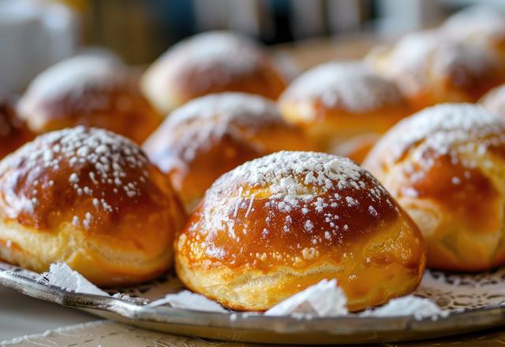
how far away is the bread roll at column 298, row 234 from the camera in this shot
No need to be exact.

0.39m

